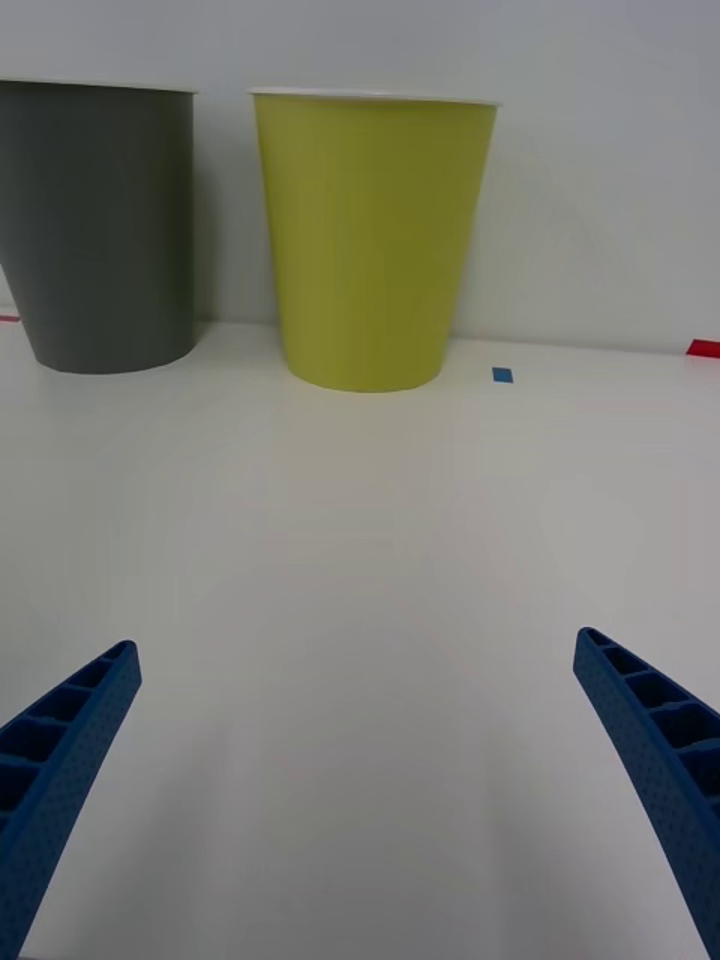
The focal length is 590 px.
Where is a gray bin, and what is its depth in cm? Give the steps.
Pixel: (101, 225)
Opposite edges: (98, 86), (98, 374)
Size in pixels = 374 - 86 = 288 px
Physical size ~ 23.3 cm
Distance = focal length * physical size / size in pixels = 590 * 23.3 / 288 = 47.7 cm
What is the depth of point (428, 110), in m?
0.41
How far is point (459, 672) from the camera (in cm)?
27.4
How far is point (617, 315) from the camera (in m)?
0.67
